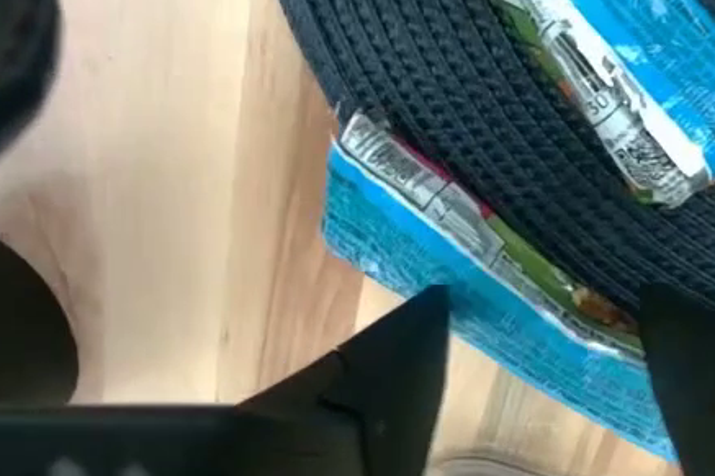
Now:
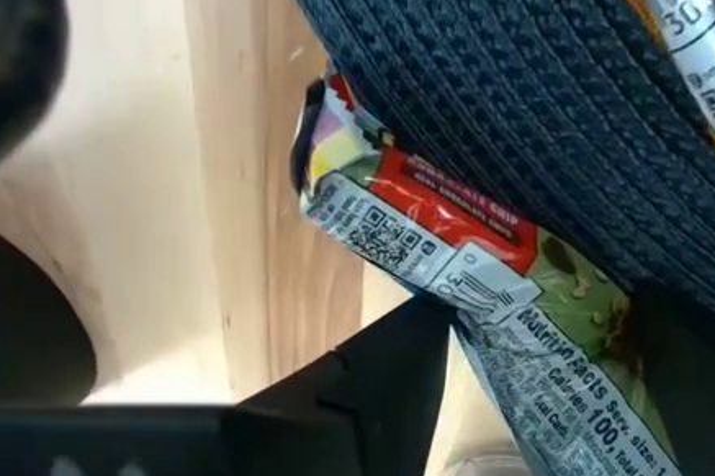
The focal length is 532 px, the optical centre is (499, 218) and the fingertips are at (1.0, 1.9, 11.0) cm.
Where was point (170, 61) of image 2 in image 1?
[221, 109]
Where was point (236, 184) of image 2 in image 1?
[260, 207]
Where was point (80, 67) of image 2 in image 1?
[132, 101]
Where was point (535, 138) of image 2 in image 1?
[505, 192]
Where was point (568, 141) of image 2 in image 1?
[530, 195]
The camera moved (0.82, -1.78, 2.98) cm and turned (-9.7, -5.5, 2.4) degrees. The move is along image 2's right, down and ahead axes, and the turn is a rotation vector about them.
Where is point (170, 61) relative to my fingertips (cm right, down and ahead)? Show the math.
Same point in image 1: (221, 109)
Lens distortion: small
Corrected for the turn = (221, 109) rotated by (9.7, 5.5, -2.4) degrees = (266, 29)
Shift in x = 266 − 170 = 96 px
Pixels from centre = 266 − 499 = -233 px
Depth = (focal length × move right − pixels from centre × move ahead) / shift = (532 × 0.82 − (-233) × 2.98) / 96 = (436.24 − (-694.34)) / 96 = 1130.58 / 96 = 11.8 cm
Right of the camera = (x − centre x) × depth / focal length = (170 − 499) × 11.8 / 532 = -7.3 cm
Down from the camera = (y − centre y) × depth / focal length = (61 − 218) × 11.8 / 532 = -3.5 cm
Offset = (right, down, depth) − fingertips = (-7.3, -3.5, 11.8) − (1.0, 1.9, 11.0) = (-8.3, -5.4, 0.8) cm
Would the fingertips close on that exact spot? no
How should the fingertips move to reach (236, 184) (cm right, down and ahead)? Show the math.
Same point in image 1: (260, 207)
Lens distortion: small
Corrected for the turn = (260, 207) rotated by (9.7, 5.5, -2.4) degrees = (314, 127)
Shift in x = 314 − 236 = 78 px
Pixels from centre = 314 − 499 = -185 px
Depth = (focal length × move right − pixels from centre × move ahead) / shift = (532 × 0.82 − (-185) × 2.98) / 78 = (436.24 − (-551.3)) / 78 = 987.54 / 78 = 12.7 cm
Right of the camera = (x − centre x) × depth / focal length = (236 − 499) × 12.7 / 532 = -6.3 cm
Down from the camera = (y − centre y) × depth / focal length = (184 − 218) × 12.7 / 532 = -0.8 cm
Offset = (right, down, depth) − fingertips = (-6.3, -0.8, 12.7) − (1.0, 1.9, 11.0) = (-7.3, -2.7, 1.7) cm
Would the fingertips close on that exact spot? no
